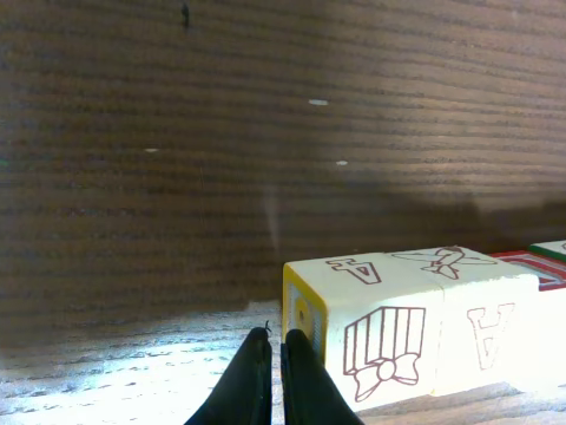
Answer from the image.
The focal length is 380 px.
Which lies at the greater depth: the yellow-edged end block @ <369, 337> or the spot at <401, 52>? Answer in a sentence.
The more distant is the spot at <401, 52>.

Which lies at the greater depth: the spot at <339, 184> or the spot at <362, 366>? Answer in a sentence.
The more distant is the spot at <339, 184>.

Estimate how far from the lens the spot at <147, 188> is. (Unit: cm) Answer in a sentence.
It's about 9.3 cm away.

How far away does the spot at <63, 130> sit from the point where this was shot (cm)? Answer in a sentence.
I'd say 8.4 cm.

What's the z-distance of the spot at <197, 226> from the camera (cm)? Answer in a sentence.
The camera is 9.9 cm from the spot at <197, 226>.

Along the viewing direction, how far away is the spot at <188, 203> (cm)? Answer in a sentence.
It's 9.7 cm away.

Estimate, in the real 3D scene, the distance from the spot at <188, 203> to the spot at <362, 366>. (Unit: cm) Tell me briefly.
Around 5.7 cm.

